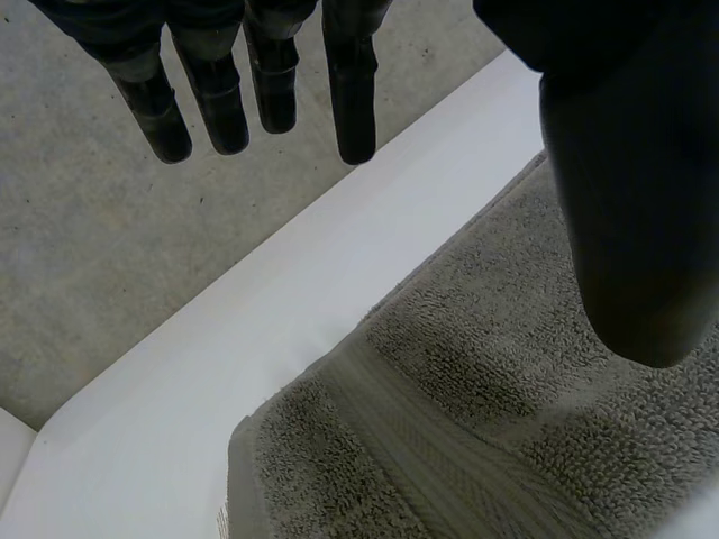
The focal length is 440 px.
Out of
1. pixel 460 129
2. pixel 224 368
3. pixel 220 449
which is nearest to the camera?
pixel 220 449

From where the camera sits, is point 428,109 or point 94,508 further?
point 428,109

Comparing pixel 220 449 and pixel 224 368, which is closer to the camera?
pixel 220 449

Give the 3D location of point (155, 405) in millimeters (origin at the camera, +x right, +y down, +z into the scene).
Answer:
(-204, 132, 436)

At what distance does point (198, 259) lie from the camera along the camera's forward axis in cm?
61.8

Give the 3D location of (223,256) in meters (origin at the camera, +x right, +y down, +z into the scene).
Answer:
(-0.197, -0.024, 0.631)

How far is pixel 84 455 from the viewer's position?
43.9 cm

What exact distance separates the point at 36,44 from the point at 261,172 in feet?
0.94

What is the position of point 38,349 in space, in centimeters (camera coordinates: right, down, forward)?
(-41.2, 9.8, 55.9)

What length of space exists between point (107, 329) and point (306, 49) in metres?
0.47

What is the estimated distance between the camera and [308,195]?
0.66m

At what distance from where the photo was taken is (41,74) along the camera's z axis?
1.646 ft

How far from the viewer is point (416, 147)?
610mm

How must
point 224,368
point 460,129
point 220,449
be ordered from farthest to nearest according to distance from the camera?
point 460,129
point 224,368
point 220,449

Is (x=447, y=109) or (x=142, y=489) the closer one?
(x=142, y=489)

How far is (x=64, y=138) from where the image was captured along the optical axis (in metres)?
0.52

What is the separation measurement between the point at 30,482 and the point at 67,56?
0.47m

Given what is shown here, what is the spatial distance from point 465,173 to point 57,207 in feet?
1.60

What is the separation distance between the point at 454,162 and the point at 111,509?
46.7cm

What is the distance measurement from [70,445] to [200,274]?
0.833 ft

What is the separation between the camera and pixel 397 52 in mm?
675

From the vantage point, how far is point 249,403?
35.7cm

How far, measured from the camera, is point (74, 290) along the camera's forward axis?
56.2cm
